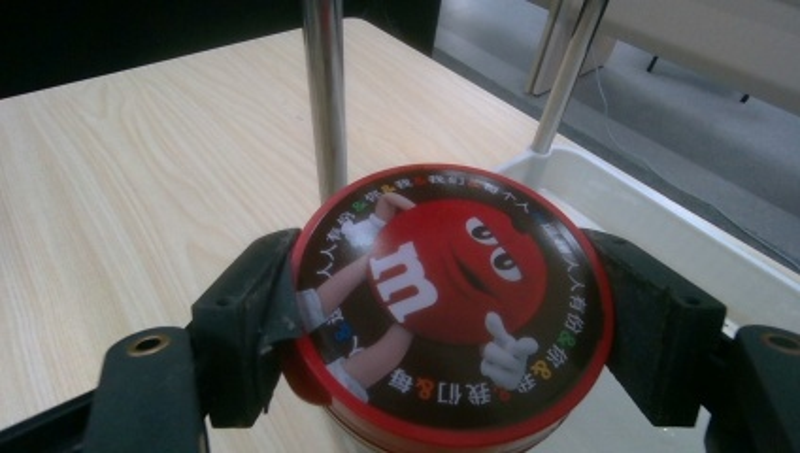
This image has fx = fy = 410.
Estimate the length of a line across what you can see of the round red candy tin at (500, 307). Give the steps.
True size ~ 6.1 cm
Edge pixels: (299, 307), (610, 307)
Size in the image = 610 - 299 = 311 px
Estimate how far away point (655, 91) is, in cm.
194.3
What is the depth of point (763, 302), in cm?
23.8
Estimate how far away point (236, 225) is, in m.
0.31
